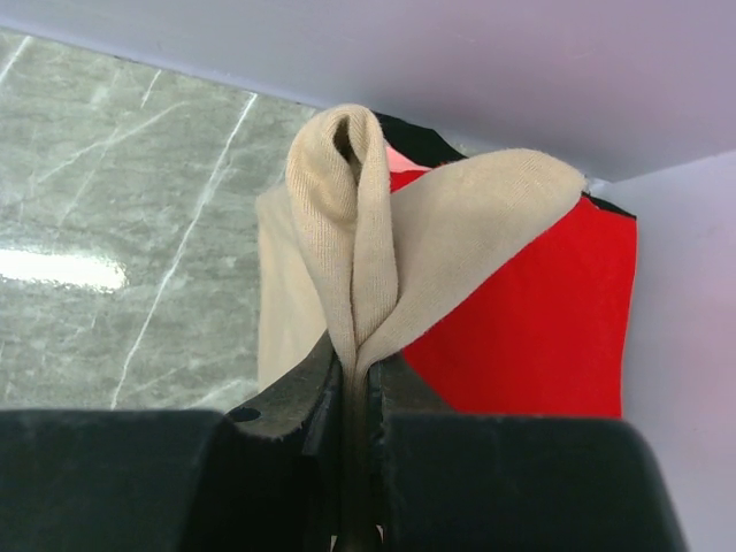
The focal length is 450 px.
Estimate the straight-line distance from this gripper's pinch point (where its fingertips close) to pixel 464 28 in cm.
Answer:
19.3

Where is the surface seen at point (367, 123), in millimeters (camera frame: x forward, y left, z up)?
(116, 3, 39)

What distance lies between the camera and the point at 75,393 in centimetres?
30.7

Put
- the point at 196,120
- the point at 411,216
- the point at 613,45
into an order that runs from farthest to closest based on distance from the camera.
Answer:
1. the point at 196,120
2. the point at 613,45
3. the point at 411,216

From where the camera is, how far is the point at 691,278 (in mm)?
370

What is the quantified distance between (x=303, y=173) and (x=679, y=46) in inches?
9.38

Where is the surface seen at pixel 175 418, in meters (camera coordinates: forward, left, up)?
(0.034, 0.015, -0.011)

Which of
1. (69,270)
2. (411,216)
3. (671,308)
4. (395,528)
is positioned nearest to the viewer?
(395,528)

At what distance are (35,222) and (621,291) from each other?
1.433ft

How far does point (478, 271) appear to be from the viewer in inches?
4.75

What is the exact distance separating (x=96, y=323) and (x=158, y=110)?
0.158 metres

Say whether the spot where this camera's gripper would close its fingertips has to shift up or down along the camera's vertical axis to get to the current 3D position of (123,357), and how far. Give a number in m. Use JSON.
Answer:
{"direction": "down", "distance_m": 0.040}

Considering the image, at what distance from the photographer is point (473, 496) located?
3.0 cm

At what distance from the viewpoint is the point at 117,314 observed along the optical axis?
0.317 metres

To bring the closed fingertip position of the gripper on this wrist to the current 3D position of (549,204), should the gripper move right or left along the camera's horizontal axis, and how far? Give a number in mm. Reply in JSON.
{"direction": "right", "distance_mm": 53}

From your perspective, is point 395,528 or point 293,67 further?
point 293,67

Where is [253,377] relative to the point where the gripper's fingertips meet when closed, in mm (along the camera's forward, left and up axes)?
(196, 89, -61)

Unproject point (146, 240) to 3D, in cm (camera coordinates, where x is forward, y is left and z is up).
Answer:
(32.3, 16.6, 2.4)

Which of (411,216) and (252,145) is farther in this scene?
(252,145)

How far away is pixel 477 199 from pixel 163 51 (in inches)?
11.65

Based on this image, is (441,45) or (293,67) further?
(293,67)

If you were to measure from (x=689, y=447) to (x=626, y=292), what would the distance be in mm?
130

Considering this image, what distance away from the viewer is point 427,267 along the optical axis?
12.0 cm

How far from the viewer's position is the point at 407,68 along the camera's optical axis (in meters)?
0.302

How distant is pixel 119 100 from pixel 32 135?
6.0cm

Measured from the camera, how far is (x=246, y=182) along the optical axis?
346 mm

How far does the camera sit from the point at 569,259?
1.149ft
